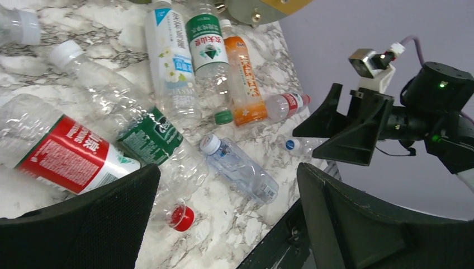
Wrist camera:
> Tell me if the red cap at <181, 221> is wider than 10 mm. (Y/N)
Y
